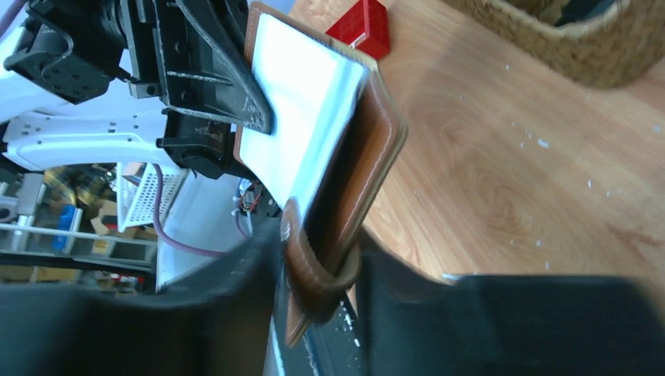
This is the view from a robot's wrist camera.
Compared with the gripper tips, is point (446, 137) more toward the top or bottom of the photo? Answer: top
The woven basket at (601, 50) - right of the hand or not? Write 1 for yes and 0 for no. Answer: 1
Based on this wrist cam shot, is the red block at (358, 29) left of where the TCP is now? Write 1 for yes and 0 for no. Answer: 0
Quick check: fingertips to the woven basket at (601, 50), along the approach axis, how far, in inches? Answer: 3.4 in
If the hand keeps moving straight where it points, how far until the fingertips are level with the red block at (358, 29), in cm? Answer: 30.2 cm
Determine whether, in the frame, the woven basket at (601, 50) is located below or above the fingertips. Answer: above
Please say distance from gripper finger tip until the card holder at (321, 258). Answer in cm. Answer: 4.4 cm
